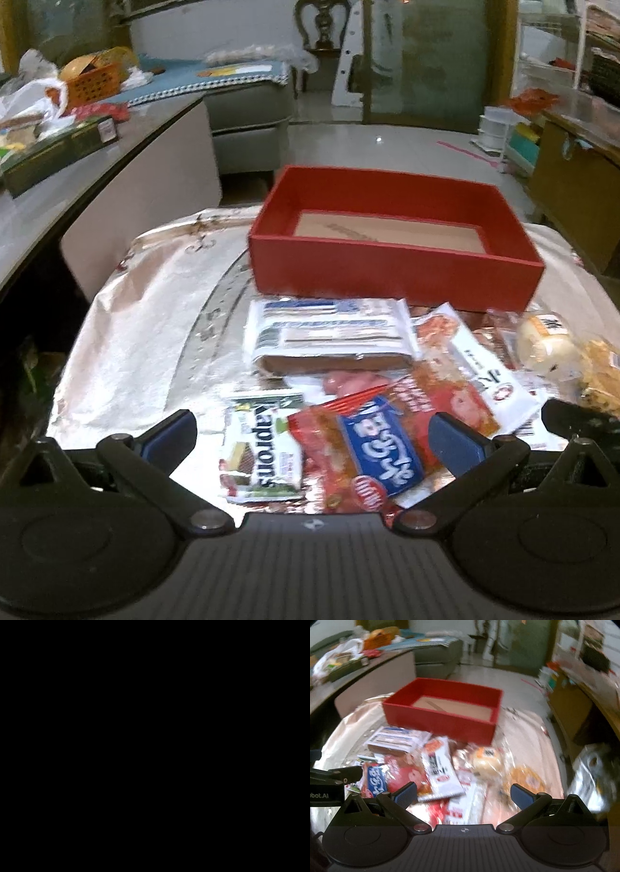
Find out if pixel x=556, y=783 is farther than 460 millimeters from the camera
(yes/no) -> No
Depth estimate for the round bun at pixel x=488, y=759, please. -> 236 millimeters
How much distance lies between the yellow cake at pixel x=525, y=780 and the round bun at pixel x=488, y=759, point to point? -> 77 millimeters
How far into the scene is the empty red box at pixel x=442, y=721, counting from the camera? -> 294 millimeters
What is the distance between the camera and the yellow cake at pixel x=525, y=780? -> 233 millimeters
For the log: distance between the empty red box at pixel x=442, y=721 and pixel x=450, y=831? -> 262 millimeters
